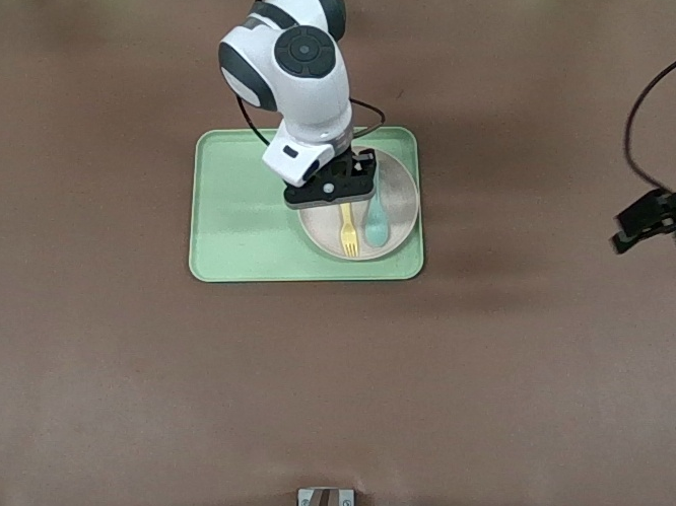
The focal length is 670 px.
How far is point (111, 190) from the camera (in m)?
1.152
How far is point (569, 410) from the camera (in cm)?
100.9
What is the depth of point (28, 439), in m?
1.008
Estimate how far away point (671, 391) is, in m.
1.016
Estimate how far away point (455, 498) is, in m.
0.968
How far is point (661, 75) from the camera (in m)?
1.203
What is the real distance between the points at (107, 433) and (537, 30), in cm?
100.8
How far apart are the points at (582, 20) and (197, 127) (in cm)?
74.2
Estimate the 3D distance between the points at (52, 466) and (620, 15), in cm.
123.6
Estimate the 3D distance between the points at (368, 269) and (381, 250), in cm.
3.6
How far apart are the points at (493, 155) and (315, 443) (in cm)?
55.6
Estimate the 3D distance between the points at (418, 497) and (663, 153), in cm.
69.9
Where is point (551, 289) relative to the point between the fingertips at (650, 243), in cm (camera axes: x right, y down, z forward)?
-0.7, 10.3, 30.5
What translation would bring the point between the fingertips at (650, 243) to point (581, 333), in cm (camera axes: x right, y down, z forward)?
3.0, 16.7, 27.9
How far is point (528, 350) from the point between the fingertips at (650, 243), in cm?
33.6
